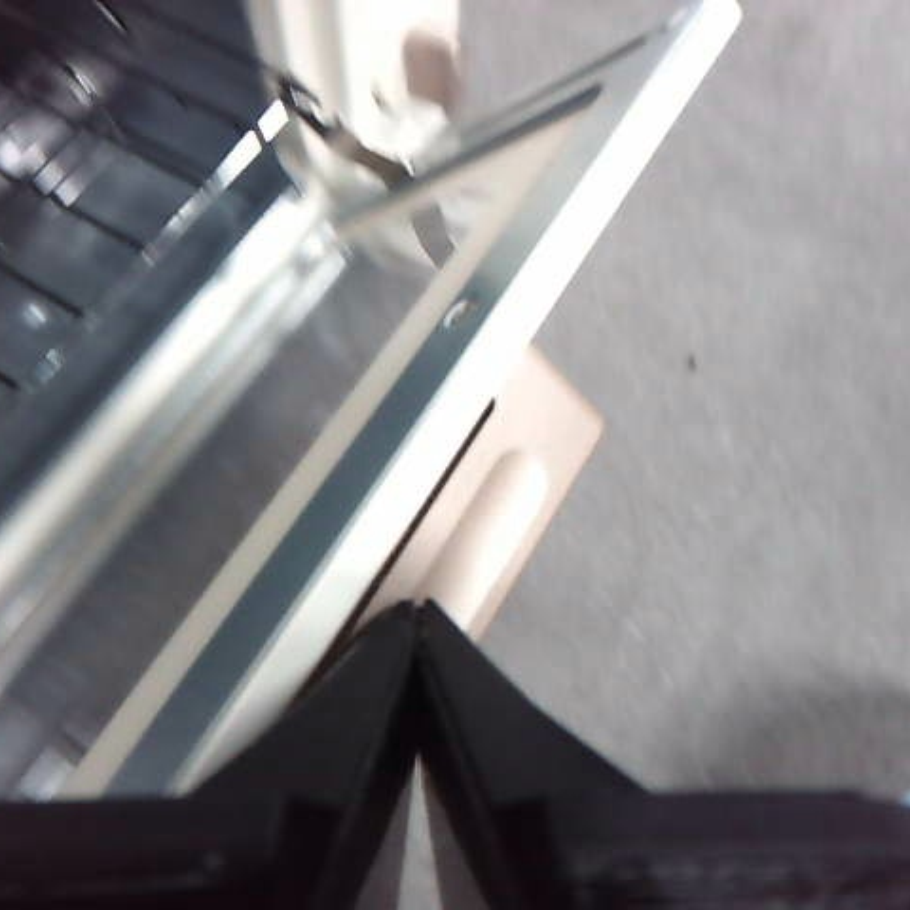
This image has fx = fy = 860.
<question>Find how much the handle located at 524,484 is above or below the end effector axis, per the wrist camera.</question>
<answer>up: 1.8 cm</answer>
<question>Tell me if the handle located at 524,484 is further right than the fingers.</question>
<answer>yes</answer>
<question>Estimate how much forward motion is left before the fingertips draw level with the handle located at 524,484.</question>
<answer>2.3 cm</answer>
